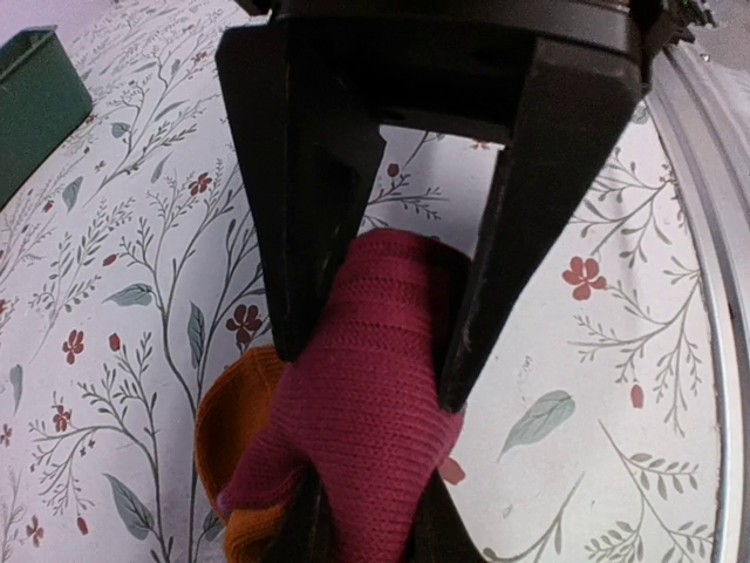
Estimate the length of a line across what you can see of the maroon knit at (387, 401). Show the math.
True size ≈ 4.1 cm
Opposite edges: (298, 360), (457, 434)
Apparent size = √((457 - 298)² + (434 - 360)²) = 175 px
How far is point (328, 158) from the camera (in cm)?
9.1
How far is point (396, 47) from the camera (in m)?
0.071
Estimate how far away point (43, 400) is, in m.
0.140
